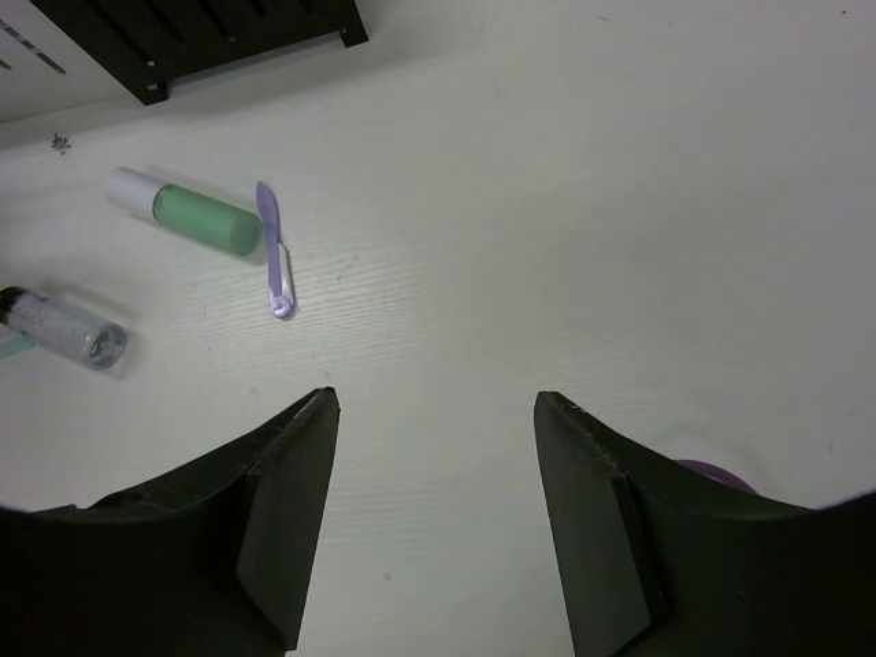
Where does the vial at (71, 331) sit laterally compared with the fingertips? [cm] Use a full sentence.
The lateral move that lines the hand up with the vial at (71, 331) is 25 centimeters to the left.
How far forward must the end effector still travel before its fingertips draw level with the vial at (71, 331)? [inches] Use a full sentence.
The forward offset of the vial at (71, 331) from the gripper's fingertips along the approach axis is 6 inches.
